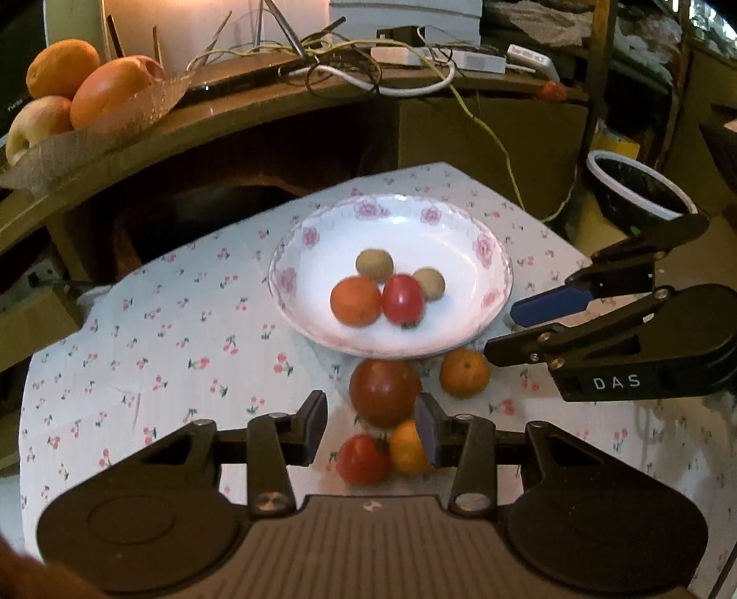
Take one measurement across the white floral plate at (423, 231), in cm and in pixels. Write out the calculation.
True size ≈ 18.0 cm
Opposite edges: (268, 276), (511, 276)
Size in pixels = 511 - 268 = 243 px
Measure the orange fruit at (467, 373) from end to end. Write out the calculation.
True size ≈ 3.2 cm
Opposite edges: (440, 371), (490, 376)
Size in pixels = sqrt((490 - 440)^2 + (376 - 371)^2) = 50 px
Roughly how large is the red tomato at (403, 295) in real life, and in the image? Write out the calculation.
True size ≈ 3.6 cm
Opposite edges: (403, 274), (403, 326)
Size in pixels = 326 - 274 = 52 px
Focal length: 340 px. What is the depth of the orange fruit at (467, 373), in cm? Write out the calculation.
Distance = focal length * true size / size in pixels = 340 * 3.2 / 50 = 21.8 cm
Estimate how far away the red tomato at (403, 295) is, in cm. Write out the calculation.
Distance = focal length * true size / size in pixels = 340 * 3.6 / 52 = 23.5 cm
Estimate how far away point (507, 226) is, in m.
0.331
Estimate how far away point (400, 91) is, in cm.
31.5
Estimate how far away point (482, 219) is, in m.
0.340
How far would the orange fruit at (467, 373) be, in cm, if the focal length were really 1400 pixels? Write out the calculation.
Distance = focal length * true size / size in pixels = 1400 * 3.2 / 50 = 89.6 cm
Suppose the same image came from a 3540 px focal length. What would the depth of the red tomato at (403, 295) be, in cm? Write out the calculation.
Distance = focal length * true size / size in pixels = 3540 * 3.6 / 52 = 245.1 cm
